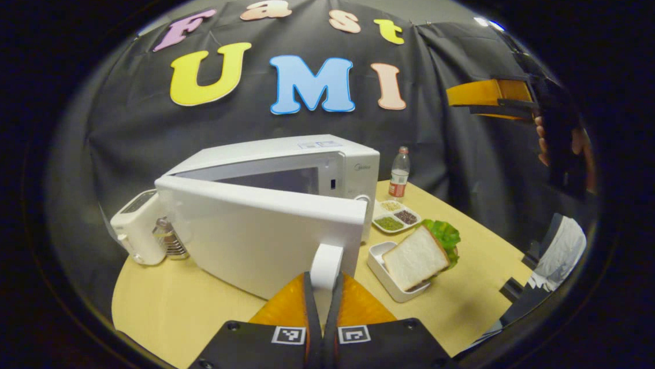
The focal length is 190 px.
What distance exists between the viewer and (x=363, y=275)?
0.360 meters

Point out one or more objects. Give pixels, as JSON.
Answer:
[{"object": "microwave", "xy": [297, 173]}]

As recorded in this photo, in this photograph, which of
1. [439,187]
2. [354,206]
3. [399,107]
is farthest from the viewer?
[439,187]

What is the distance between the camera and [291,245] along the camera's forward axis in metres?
0.156

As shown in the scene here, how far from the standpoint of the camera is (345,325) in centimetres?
6.6

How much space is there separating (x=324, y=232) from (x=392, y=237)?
0.419m

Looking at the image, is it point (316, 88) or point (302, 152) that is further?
point (316, 88)

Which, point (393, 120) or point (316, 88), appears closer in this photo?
point (316, 88)

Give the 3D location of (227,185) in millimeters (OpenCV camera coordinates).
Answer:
(-103, 0, 171)

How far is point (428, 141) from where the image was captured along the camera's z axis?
902mm

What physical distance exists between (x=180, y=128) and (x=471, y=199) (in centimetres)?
138.4

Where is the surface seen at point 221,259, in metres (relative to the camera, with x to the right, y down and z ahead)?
(-0.162, 0.129, 0.227)

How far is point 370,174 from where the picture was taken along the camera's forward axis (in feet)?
1.193

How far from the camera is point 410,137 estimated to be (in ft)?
2.891

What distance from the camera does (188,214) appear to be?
19.2 cm

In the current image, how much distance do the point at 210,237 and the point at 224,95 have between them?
23.97 inches

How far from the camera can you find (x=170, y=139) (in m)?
0.484

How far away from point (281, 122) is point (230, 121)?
0.647ft
